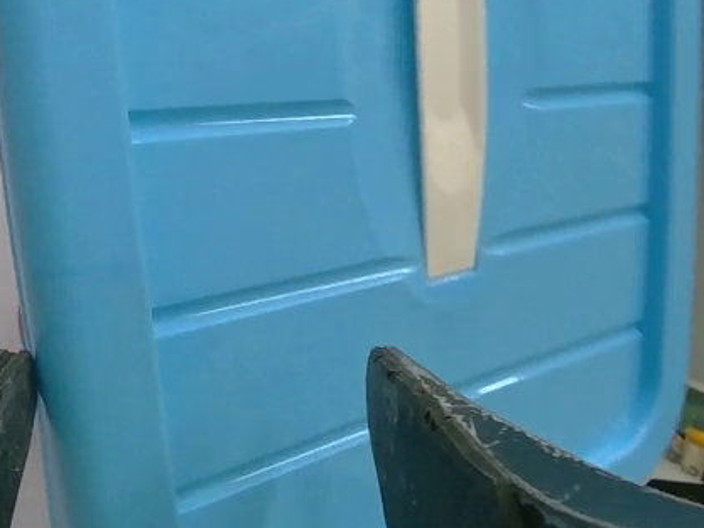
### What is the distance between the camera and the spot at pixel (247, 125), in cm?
About 17.0cm.

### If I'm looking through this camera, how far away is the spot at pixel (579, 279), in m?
About 0.256m.

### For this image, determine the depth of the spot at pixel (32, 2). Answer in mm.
About 124mm.

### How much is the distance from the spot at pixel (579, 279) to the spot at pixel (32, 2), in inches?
About 7.6in.

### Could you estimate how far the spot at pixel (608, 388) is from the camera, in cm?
About 27.0cm.

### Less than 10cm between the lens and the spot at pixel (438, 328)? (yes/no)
No.

